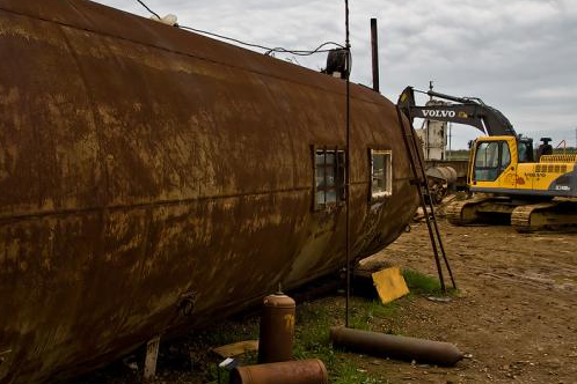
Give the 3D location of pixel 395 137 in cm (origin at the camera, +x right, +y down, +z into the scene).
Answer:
(176, -91, 937)

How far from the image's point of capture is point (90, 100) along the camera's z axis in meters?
3.67

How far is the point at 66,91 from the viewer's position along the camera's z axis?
3512mm

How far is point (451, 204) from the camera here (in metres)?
20.8

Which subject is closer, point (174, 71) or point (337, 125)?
point (174, 71)

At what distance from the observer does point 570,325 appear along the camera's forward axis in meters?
8.49

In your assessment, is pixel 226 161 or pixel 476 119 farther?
pixel 476 119

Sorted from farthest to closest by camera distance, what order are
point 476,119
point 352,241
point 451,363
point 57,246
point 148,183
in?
point 476,119 > point 352,241 > point 451,363 > point 148,183 > point 57,246

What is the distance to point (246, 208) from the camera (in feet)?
16.9

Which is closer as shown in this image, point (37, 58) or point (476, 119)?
point (37, 58)

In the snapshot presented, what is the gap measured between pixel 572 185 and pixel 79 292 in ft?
55.3

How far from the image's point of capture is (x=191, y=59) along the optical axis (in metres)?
5.08

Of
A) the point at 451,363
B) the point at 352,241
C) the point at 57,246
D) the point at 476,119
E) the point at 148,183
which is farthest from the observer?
the point at 476,119

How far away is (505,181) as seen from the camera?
749 inches

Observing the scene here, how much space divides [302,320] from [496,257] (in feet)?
26.4

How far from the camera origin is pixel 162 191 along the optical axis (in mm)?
4121

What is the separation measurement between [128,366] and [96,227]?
6.40 feet

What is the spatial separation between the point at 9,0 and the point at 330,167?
4.27 meters

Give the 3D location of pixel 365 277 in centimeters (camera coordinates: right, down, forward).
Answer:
(125, 138, 926)

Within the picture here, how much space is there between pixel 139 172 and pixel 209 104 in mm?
1213

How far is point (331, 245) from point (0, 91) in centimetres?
501

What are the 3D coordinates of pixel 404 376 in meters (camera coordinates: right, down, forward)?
(1.24, 1.97, 6.11)

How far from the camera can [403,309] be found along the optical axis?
885 cm
